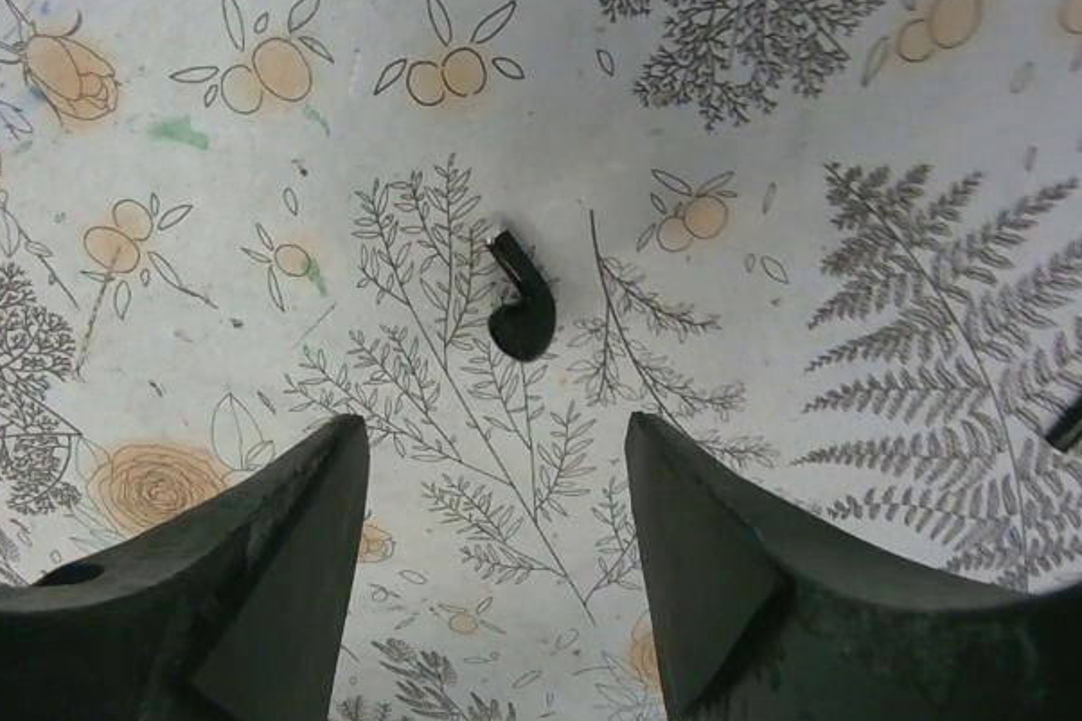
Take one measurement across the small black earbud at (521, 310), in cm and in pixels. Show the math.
Actual span ≈ 2.7 cm
Opposite edges: (521, 249), (521, 360)
Span in pixels = 360 − 249 = 111 px
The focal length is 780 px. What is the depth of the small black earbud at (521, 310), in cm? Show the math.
Distance from the camera = focal length × actual span ÷ span in pixels = 780 × 2.7 ÷ 111 = 19.0 cm
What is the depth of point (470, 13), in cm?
15.1
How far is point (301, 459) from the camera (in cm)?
11.5
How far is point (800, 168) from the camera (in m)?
0.166
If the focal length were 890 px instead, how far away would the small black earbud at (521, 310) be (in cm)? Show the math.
Distance from the camera = focal length × actual span ÷ span in pixels = 890 × 2.7 ÷ 111 = 21.6 cm
